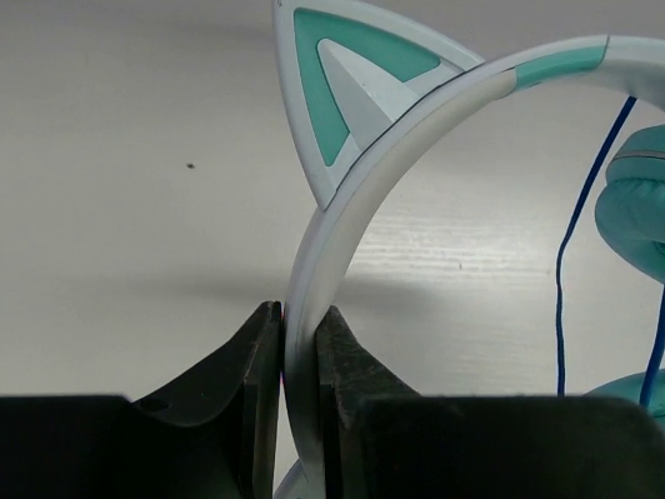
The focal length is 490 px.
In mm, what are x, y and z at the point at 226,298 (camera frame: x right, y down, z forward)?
(-74, 34, 338)

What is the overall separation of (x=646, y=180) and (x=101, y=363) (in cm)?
32.0

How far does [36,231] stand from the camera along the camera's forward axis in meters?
0.333

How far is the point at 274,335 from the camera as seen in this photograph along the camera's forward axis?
118 mm

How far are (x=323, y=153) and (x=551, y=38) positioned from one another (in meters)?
0.359

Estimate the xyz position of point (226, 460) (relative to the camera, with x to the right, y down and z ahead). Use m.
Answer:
(-0.014, 0.027, 0.061)

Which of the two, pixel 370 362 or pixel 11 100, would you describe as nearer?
pixel 370 362

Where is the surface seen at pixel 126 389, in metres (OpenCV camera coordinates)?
(-0.138, 0.094, 0.322)

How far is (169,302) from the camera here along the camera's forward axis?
334 mm

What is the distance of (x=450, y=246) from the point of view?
1.180 feet

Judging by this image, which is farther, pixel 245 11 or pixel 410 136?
pixel 245 11

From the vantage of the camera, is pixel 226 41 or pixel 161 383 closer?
pixel 161 383

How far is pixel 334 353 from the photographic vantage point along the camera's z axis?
0.332 feet

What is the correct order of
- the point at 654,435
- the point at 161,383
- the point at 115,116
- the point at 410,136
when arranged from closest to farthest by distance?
the point at 654,435 < the point at 410,136 < the point at 161,383 < the point at 115,116

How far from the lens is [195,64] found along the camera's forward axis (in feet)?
1.197

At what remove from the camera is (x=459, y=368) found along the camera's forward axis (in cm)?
34.5

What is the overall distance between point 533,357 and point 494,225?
9.9cm

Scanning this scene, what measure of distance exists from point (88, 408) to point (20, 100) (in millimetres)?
396

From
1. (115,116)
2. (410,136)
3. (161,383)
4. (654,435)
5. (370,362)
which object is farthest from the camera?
(115,116)

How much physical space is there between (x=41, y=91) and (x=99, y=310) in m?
0.167

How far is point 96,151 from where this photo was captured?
34.7cm

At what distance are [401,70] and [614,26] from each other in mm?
378

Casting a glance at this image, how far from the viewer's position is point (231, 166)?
35.4 centimetres
